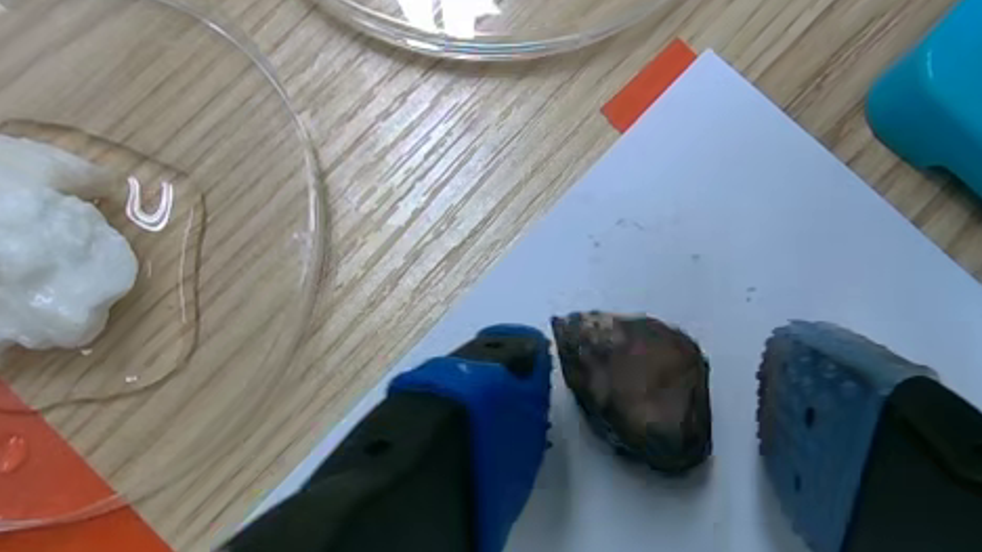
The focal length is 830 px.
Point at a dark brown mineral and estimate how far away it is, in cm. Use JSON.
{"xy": [636, 399], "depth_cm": 12.4}
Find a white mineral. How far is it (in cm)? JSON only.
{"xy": [24, 250], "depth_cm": 11.5}
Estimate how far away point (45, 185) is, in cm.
11.9
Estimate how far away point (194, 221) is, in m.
0.13
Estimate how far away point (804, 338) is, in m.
0.13
